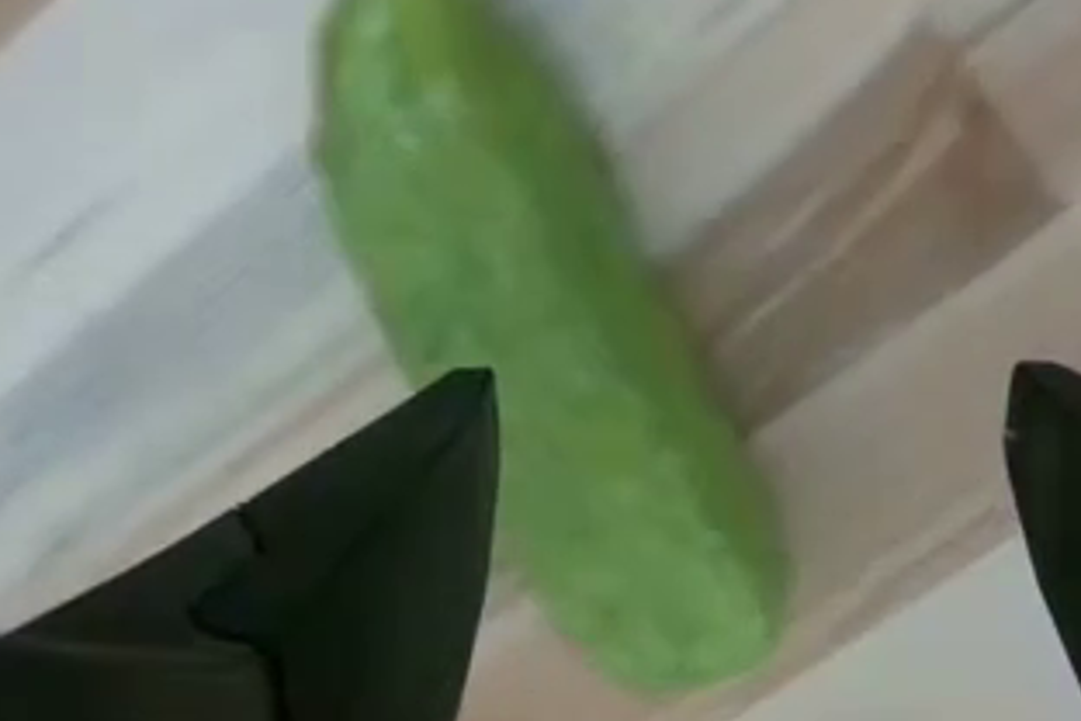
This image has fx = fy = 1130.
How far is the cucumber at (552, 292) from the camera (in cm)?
16.3
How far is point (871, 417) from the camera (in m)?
0.20
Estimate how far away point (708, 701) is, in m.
0.21
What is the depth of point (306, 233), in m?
0.19
